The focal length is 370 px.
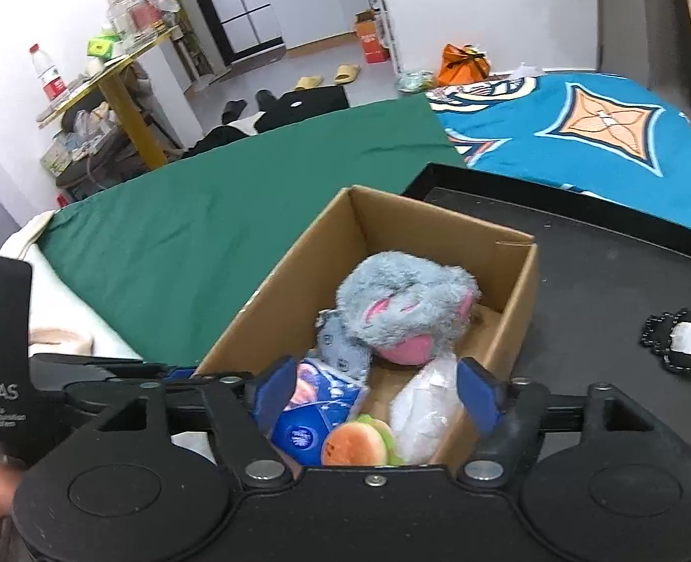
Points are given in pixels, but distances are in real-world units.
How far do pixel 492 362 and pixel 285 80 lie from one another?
2.372 metres

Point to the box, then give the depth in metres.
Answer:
(520, 293), 0.193 metres

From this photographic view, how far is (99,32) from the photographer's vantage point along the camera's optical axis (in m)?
0.750

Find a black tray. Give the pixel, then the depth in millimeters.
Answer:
(615, 263), 274 millimeters

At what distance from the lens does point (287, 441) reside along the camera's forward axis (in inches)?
9.42

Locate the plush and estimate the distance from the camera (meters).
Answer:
(405, 308), 0.236 meters

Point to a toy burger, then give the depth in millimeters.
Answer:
[358, 445], 209 millimeters

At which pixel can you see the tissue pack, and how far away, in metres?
[311,418], 0.240 metres

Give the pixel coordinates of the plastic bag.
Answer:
[425,408]

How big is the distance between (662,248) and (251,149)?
2.085ft

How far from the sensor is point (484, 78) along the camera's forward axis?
45.41 inches

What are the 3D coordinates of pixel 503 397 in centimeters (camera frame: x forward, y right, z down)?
(8.7, 4.1, 3.1)

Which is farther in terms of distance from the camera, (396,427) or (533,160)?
(533,160)

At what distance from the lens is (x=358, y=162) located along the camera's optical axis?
0.501 metres

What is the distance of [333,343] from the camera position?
0.271m

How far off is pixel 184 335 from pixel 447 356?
0.981ft

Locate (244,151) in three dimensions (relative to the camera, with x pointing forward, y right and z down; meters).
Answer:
(0.632, -0.187, -0.234)

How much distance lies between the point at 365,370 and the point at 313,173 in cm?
34.5

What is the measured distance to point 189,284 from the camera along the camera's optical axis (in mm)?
451

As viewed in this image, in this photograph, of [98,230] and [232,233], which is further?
[98,230]

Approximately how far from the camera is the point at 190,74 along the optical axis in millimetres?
2630

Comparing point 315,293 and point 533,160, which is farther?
point 533,160

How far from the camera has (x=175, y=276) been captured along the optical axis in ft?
1.553
